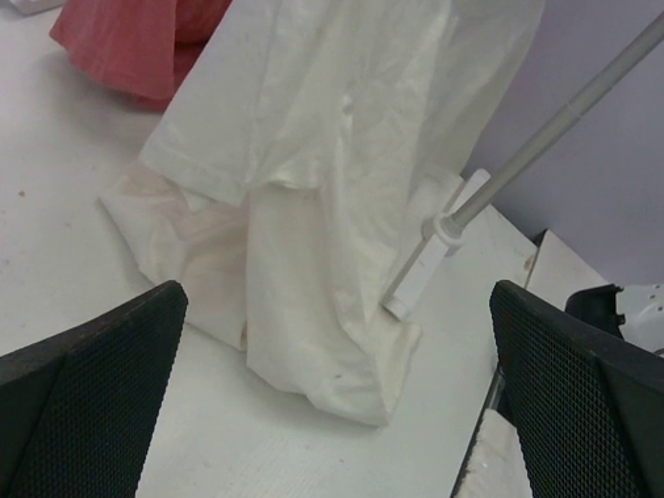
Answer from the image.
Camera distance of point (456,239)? 69.7cm
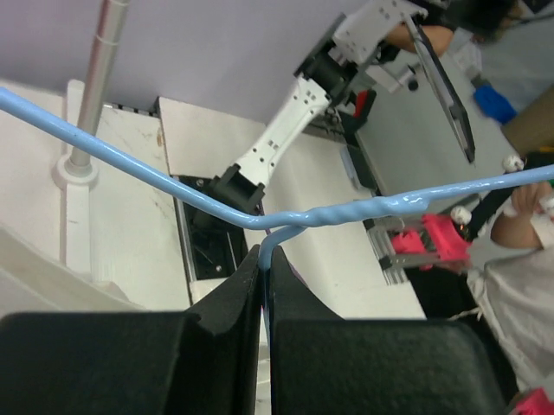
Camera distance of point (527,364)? 106.4cm
